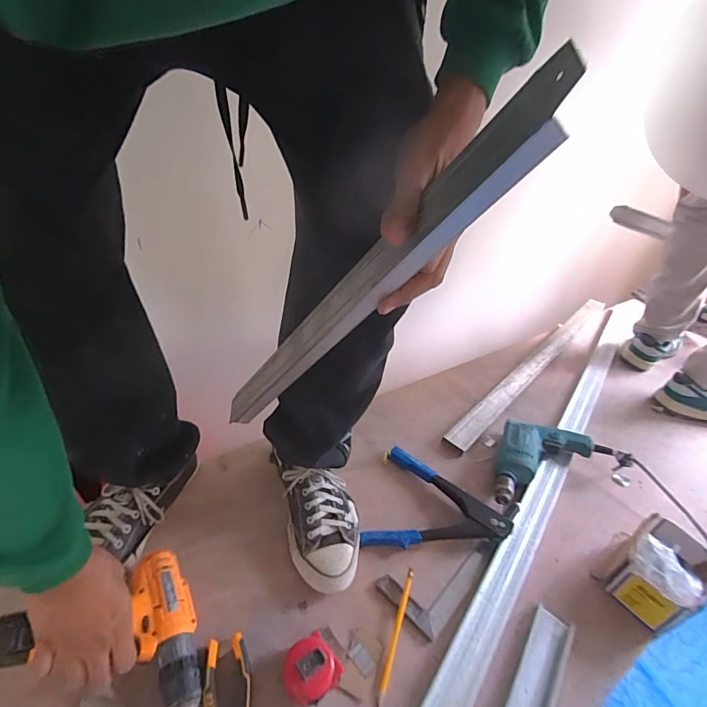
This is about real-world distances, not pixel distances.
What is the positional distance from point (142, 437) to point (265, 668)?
33.2 centimetres

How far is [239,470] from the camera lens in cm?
77.2

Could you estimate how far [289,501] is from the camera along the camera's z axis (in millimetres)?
700

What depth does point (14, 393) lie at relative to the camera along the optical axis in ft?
0.965

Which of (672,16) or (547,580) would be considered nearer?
(547,580)

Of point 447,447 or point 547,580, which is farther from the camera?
point 447,447

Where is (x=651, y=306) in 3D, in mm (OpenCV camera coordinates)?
(794, -126, 1156)

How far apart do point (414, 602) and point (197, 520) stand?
1.153ft

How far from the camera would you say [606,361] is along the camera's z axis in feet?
3.903

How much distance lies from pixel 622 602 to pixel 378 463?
43.5cm

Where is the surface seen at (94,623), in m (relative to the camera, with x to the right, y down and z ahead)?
(-0.266, 0.278, 0.446)

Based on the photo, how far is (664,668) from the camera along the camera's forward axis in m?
1.169

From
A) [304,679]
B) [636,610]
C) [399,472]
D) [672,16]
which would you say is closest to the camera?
[304,679]

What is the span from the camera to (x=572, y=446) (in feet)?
2.879

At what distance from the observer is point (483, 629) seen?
59.0cm

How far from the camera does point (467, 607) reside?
614 mm

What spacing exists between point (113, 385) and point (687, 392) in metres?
1.180

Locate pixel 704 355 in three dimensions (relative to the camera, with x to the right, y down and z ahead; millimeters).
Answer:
(834, 4, 1031)

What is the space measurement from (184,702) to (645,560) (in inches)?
25.61

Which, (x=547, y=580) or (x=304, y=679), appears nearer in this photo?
(x=304, y=679)

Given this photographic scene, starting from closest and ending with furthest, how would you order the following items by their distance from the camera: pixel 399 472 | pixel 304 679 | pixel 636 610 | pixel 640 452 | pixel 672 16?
pixel 304 679
pixel 636 610
pixel 399 472
pixel 640 452
pixel 672 16

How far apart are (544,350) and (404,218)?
0.963 m

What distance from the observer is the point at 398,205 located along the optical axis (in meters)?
0.342
